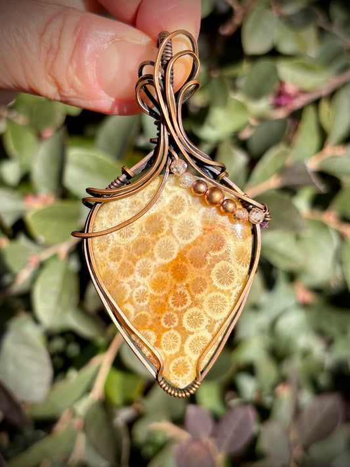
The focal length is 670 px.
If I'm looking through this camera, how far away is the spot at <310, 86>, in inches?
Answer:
6.7
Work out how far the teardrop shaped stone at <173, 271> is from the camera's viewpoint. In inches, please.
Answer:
5.5
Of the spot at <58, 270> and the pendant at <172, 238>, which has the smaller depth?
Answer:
pendant at <172, 238>
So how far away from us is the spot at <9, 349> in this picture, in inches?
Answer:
6.4
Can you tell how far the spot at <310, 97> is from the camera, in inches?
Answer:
6.9
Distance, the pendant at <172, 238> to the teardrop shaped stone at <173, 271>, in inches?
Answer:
0.3
